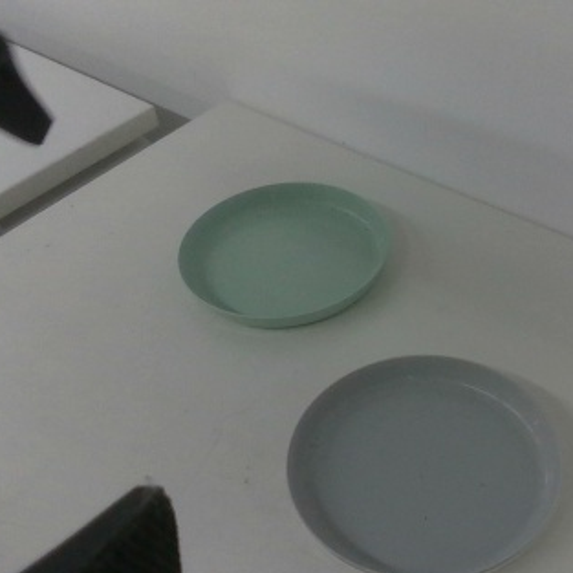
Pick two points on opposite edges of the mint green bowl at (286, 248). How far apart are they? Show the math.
Actual span ≈ 17.9 cm
Edges: (180, 255), (387, 255)
Span in the image = 387 − 180 = 207 px
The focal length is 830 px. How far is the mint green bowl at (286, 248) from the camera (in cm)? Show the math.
Depth = focal length × actual span / span in the image = 830 × 17.9 / 207 = 71.8 cm
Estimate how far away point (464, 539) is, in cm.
53.2
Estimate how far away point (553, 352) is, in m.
0.653
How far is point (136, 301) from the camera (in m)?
0.710
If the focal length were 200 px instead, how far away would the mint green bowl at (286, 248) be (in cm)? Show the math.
Depth = focal length × actual span / span in the image = 200 × 17.9 / 207 = 17.3 cm
